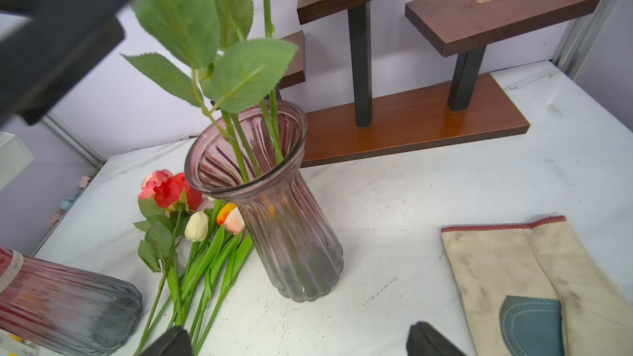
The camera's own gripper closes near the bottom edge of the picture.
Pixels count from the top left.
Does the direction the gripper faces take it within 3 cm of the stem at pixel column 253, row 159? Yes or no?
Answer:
no
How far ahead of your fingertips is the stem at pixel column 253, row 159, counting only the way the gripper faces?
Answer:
13.1 cm
